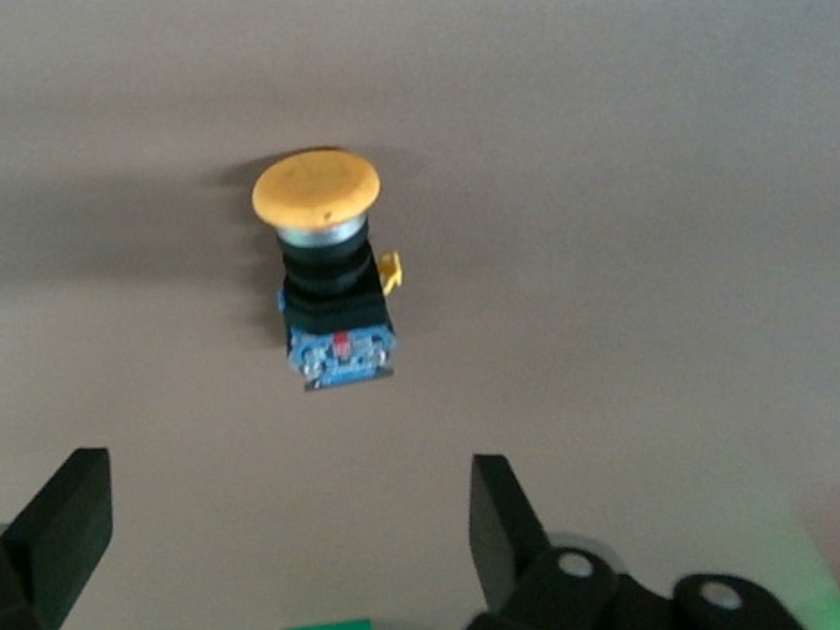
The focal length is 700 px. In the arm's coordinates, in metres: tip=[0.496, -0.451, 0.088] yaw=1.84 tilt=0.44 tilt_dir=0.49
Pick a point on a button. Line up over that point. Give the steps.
Button: pixel (331, 270)
Where the gripper would land: (276, 305)
Gap right in the image ≈ 0.018 m
Gap up in the image ≈ 0.019 m
Image right, in the arm's axes = (cos(yaw), sin(yaw)) = (cos(1.84), sin(1.84)) = (-0.266, 0.964)
Image up, in the arm's axes = (-sin(yaw), cos(yaw)) = (-0.964, -0.266)
Move = gap right * image right + gap up * image up = 0.018 * (-0.266, 0.964) + 0.019 * (-0.964, -0.266) = (-0.023, 0.012) m
Target = tip + move = (0.496, -0.451) + (-0.023, 0.012) = (0.473, -0.439) m
Length of the move = sqrt((-0.023)^2 + 0.012^2) = 0.026 m
Lined up before moving (within 0.02 m)? 0.026 >= 0.02, so no
